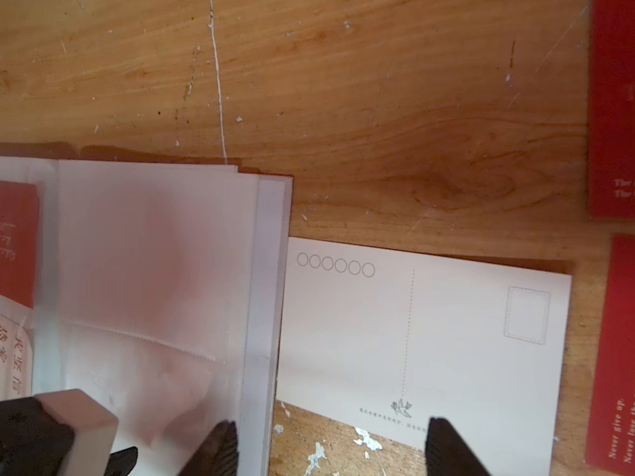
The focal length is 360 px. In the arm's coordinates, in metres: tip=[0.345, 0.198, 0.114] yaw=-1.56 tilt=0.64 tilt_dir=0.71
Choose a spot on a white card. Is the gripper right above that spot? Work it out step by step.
White card: at (414, 338)
Spot straight below the gripper: (418, 345)
Gap right in the image: about -0.002 m
Gap up in the image: about 0.003 m
Image right, in the arm's axes = (cos(yaw), sin(yaw)) = (cos(-1.56), sin(-1.56)) = (0.011, -1.000)
Image up, in the arm's axes = (-sin(yaw), cos(yaw)) = (1.000, 0.011)
Move = gap right * image right + gap up * image up = -0.002 * (0.011, -1.000) + 0.003 * (1.000, 0.011) = (0.003, 0.002) m
New position = tip + move = (0.345, 0.198) + (0.003, 0.002) = (0.348, 0.200) m
Length of the move = sqrt(0.003^2 + 0.002^2) = 0.004 m
Lined up (within 0.02 m)? 0.004 < 0.02, so yes
